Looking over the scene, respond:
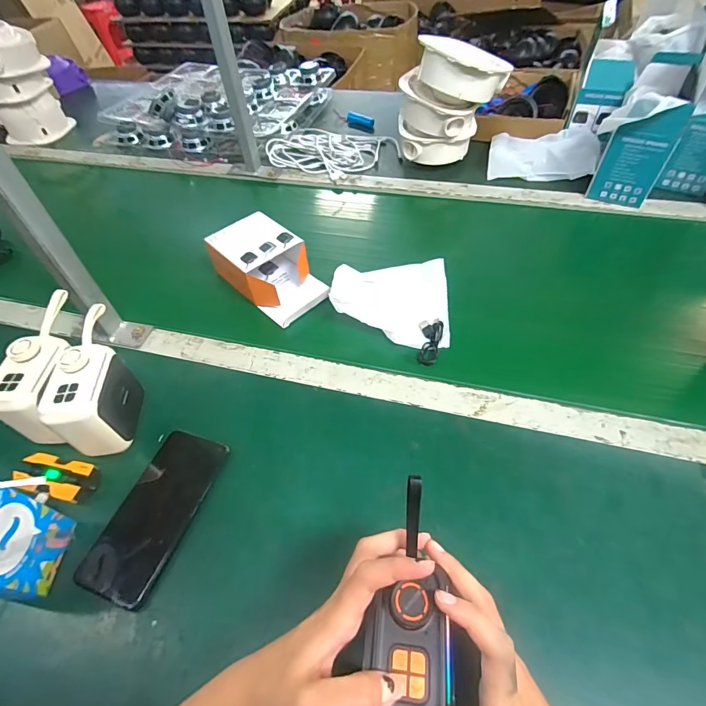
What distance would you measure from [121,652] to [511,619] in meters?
0.318

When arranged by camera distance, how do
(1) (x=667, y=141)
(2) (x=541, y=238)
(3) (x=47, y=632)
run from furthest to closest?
(2) (x=541, y=238) > (1) (x=667, y=141) > (3) (x=47, y=632)

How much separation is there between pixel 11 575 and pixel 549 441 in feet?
1.618

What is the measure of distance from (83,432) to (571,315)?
0.971 m

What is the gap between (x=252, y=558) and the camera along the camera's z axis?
0.353 m

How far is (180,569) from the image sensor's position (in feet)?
1.166

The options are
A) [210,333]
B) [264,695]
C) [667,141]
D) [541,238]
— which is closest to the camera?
[264,695]

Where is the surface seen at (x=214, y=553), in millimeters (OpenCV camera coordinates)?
(-124, 181, 359)

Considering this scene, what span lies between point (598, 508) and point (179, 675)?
38.3 centimetres

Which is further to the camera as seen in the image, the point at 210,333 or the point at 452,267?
the point at 210,333

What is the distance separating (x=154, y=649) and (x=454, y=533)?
0.266 m

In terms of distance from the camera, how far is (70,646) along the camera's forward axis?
331 millimetres

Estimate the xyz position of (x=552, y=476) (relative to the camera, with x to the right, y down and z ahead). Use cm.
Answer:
(19.6, 12.1, 39.2)

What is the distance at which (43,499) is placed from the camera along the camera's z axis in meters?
0.398

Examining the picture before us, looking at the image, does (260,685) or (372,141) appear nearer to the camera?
(260,685)

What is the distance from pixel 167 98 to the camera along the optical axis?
849mm

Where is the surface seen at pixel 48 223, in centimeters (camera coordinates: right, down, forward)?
(-32.5, -13.8, 42.6)

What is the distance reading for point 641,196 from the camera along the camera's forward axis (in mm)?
652

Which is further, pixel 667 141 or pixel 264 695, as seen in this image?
pixel 667 141

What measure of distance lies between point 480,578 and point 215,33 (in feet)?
2.662

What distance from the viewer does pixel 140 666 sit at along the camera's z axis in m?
0.317

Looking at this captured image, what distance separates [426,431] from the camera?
42.8 cm

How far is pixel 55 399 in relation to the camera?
371 millimetres
